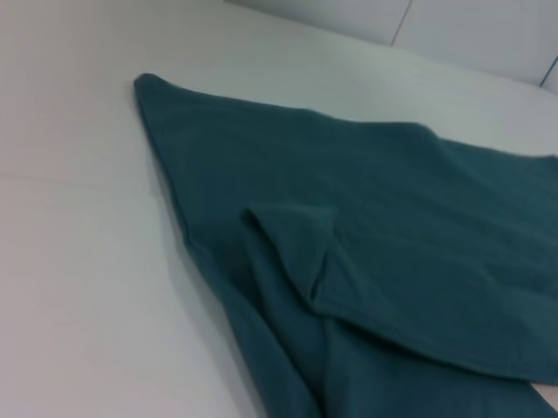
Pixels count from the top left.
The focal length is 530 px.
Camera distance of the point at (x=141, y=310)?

about 25.6 cm

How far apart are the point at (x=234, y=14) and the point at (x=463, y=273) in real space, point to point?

about 57.3 cm

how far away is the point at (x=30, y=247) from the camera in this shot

about 26.7 cm

